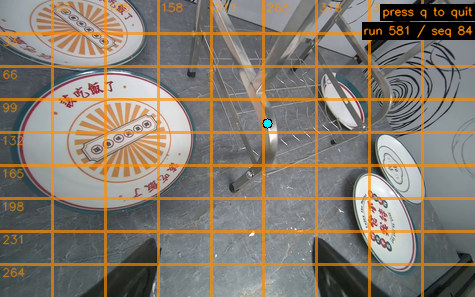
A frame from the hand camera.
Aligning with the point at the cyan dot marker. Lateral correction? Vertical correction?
33mm right / 36mm up
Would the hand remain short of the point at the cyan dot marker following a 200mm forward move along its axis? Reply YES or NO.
NO
